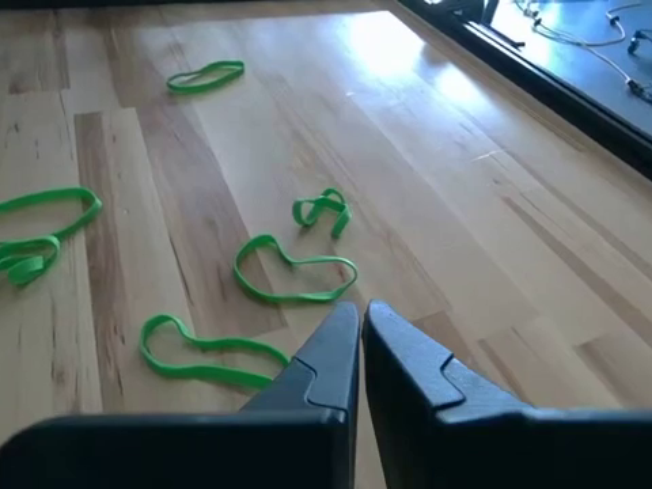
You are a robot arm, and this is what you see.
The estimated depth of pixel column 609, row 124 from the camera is 37.2 cm.
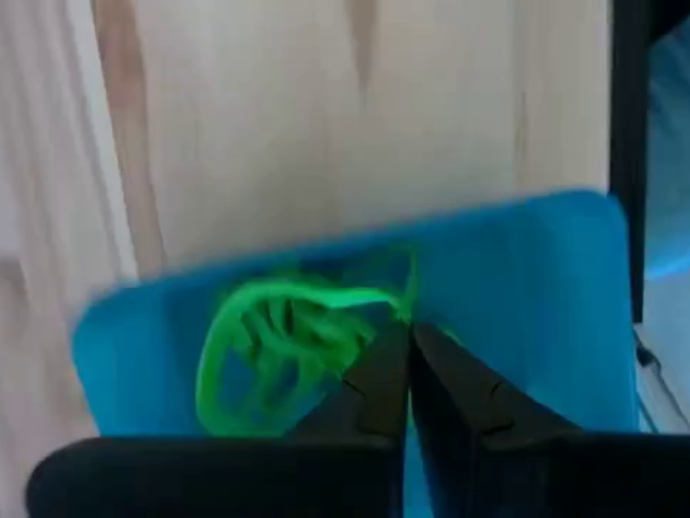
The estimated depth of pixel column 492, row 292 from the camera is 23.0 cm.
